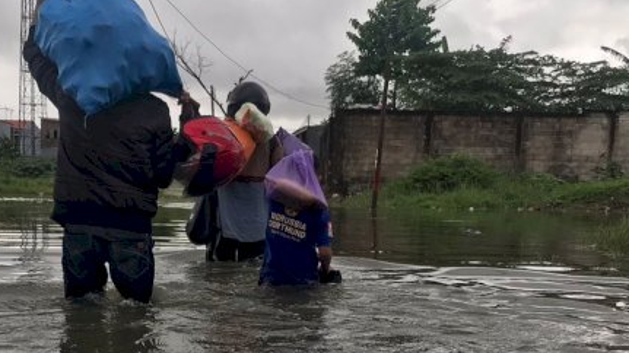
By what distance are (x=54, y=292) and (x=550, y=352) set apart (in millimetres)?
3238

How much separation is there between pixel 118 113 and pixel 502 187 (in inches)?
790

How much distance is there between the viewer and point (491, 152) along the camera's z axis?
1006 inches

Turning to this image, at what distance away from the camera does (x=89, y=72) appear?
11.9 ft

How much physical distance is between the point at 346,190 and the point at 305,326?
68.1 ft

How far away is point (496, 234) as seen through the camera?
11957mm

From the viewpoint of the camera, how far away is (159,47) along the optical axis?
381 cm

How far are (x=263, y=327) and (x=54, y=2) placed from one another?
7.15 feet

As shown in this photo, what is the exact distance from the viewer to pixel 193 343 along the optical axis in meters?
3.64

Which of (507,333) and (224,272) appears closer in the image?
(507,333)

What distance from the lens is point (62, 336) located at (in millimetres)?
3630

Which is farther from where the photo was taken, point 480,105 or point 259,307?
point 480,105

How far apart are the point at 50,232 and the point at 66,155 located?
6901mm

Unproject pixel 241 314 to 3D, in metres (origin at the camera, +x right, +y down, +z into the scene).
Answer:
(-0.45, 0.85, 4.39)

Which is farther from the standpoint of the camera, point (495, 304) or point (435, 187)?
point (435, 187)

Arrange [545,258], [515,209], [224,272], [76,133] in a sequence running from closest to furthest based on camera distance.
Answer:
[76,133]
[224,272]
[545,258]
[515,209]

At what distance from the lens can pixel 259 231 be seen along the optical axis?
5924 mm

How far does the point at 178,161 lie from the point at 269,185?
84 centimetres

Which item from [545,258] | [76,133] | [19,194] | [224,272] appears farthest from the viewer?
[19,194]

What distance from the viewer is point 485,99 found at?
103ft

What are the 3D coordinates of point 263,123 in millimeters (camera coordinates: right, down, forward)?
(-361, -375, 4978)

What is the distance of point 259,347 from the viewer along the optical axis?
142 inches

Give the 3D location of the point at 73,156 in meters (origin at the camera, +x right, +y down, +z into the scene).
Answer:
(-1.33, -0.11, 3.83)
